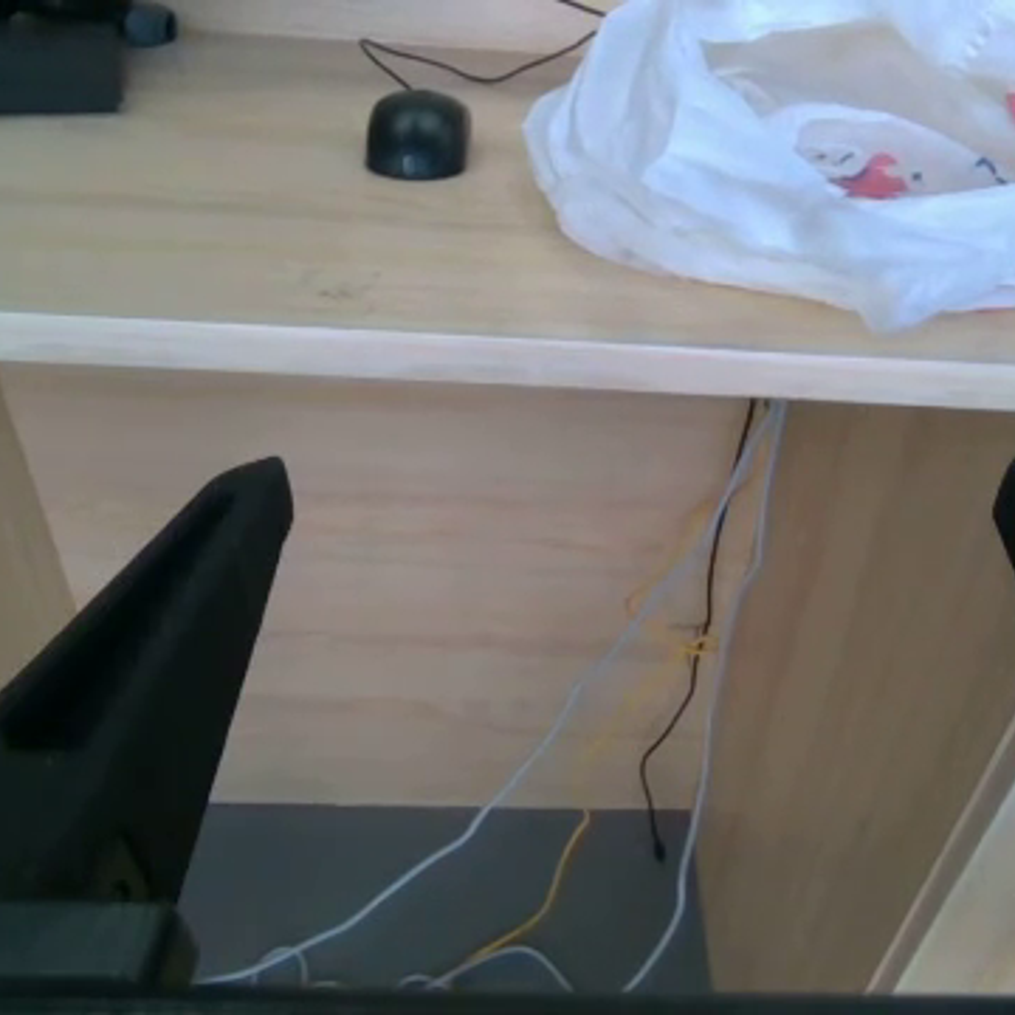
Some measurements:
Query: If you cut the photo in half but wanted to keep the bag @ <881, 156>, which half would you keep, right or left?
A: left
B: right
Result: B: right
Query: To get the bag @ <881, 156> out of the picture by the shortest sideways route, do I slide it right or left?
A: right
B: left
Result: A: right
